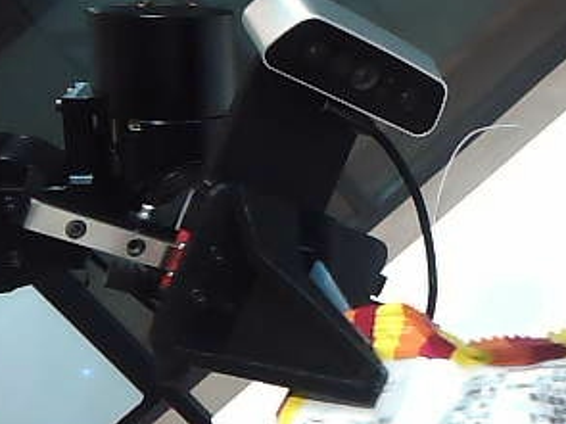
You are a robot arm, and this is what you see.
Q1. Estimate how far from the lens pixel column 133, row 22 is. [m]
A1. 0.347 m

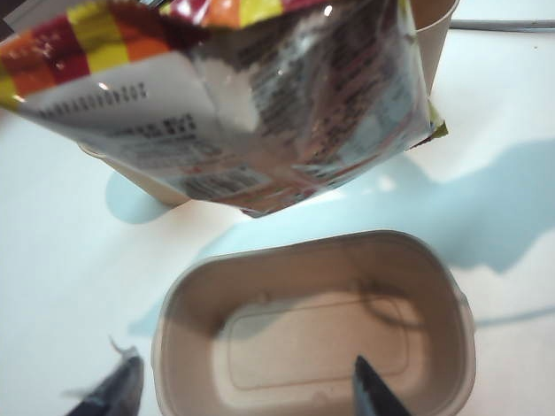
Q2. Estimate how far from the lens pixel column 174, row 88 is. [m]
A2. 0.113 m

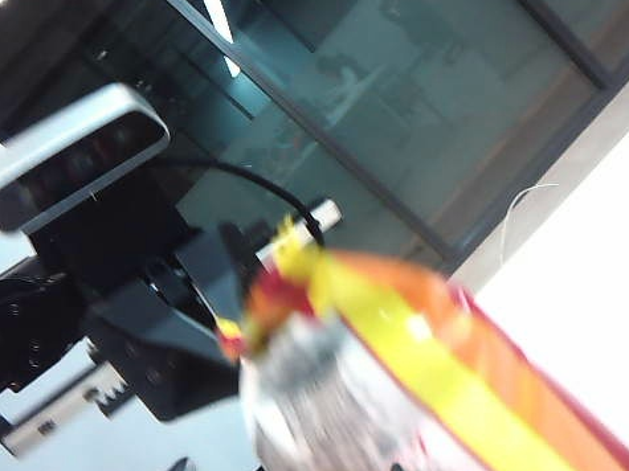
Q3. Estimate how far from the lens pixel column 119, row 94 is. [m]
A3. 0.246 m

